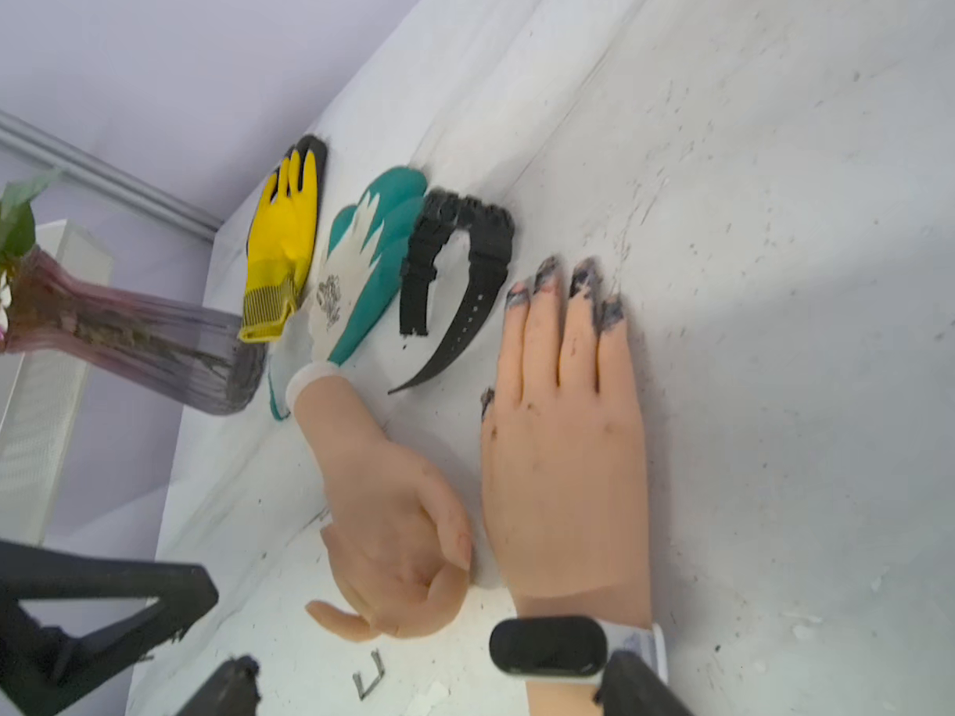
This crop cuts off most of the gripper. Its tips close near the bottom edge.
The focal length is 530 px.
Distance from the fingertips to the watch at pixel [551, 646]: 4 inches.
